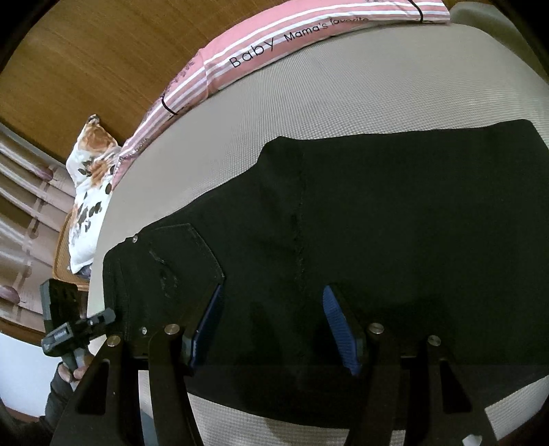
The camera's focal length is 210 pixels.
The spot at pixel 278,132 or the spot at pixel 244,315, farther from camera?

the spot at pixel 278,132

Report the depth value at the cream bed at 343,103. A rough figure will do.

188 mm

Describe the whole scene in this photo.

A dark garment that looks like a pair of pants is spread out on a pale padded surface, with open gripper fingers in front of it. A pink and white striped fabric strip with lettering runs along the far edge, beside a white cloth with brown and dark markings. At the lower left, a hand is next to another black gripper-like device.

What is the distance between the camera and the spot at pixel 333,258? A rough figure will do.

135 mm

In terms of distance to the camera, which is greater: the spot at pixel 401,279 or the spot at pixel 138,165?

the spot at pixel 138,165

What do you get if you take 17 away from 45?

Taking 17 away from 45 leaves 28.

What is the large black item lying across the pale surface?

It looks like a pair of black pants laid out flat.

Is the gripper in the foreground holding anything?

No, its fingers are open and do not appear to be holding anything.

